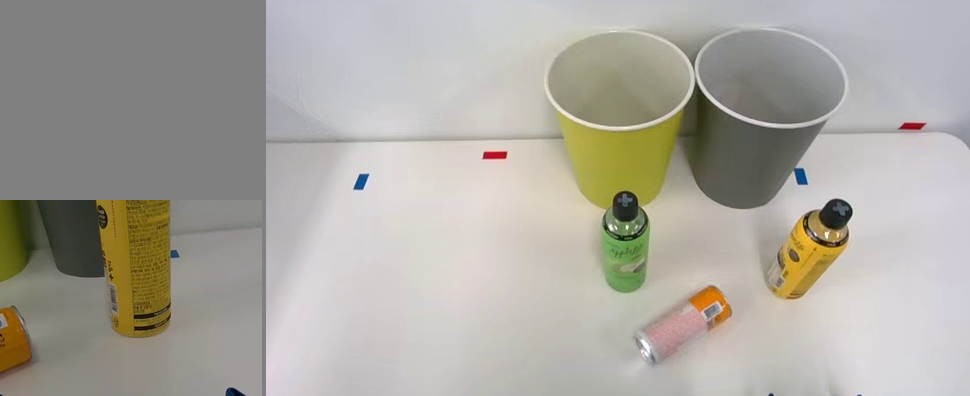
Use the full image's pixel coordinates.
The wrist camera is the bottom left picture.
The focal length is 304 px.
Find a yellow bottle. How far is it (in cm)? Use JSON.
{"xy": [134, 212], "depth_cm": 23.5}
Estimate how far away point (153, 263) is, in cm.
25.9
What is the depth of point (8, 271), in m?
0.46
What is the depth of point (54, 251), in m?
0.46
